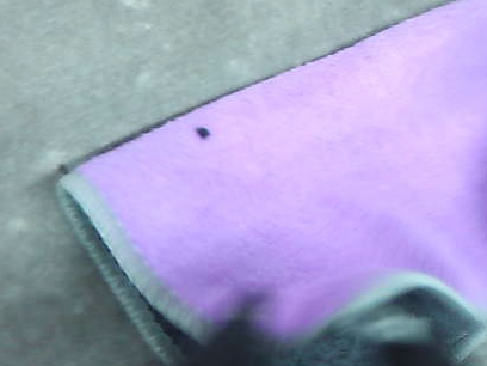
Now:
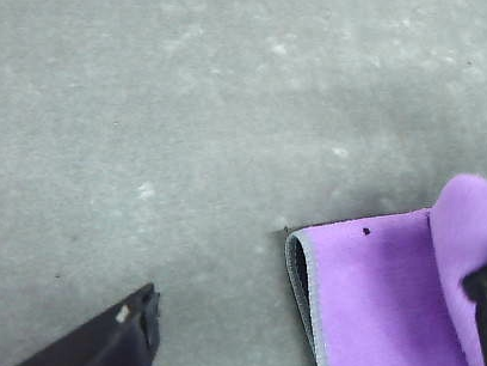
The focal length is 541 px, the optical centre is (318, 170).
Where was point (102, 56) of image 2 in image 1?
out of view
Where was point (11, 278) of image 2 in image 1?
out of view
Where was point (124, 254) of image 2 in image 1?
out of view
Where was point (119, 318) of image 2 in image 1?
on the gripper
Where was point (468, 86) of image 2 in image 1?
out of view
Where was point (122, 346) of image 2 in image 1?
on the gripper
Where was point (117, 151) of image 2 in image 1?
out of view
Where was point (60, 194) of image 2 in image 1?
out of view
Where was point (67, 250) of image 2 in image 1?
out of view
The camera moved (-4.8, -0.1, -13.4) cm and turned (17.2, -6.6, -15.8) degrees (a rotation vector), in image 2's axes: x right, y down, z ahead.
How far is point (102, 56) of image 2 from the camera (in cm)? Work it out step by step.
Match in image 1: out of view, so can't triangulate
Depth by eye: about 32.9 cm
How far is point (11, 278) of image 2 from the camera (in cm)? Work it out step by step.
Match in image 1: out of view, so can't triangulate
Depth by eye: about 25.3 cm
